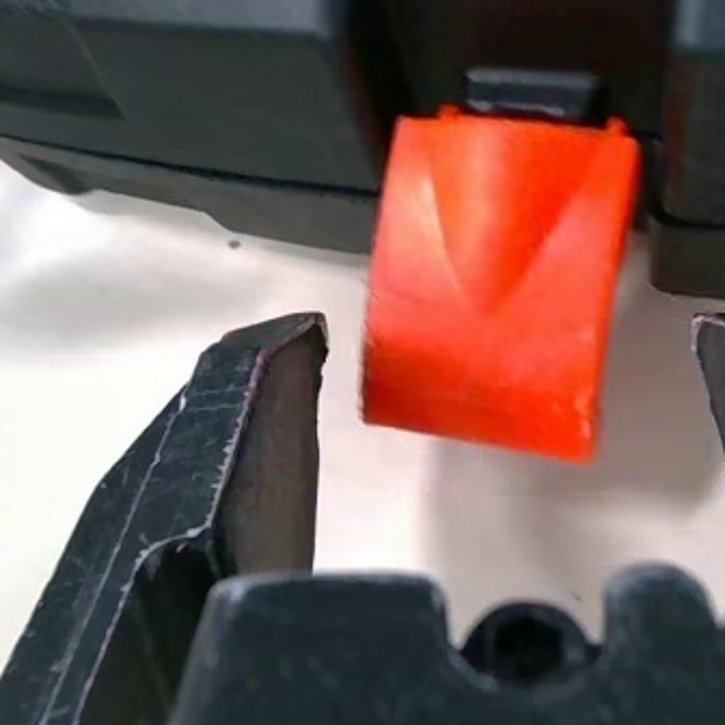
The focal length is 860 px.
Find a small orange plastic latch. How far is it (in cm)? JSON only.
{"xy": [503, 221], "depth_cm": 9.6}
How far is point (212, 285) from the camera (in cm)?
15.4
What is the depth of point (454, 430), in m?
0.097
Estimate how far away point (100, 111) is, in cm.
12.1
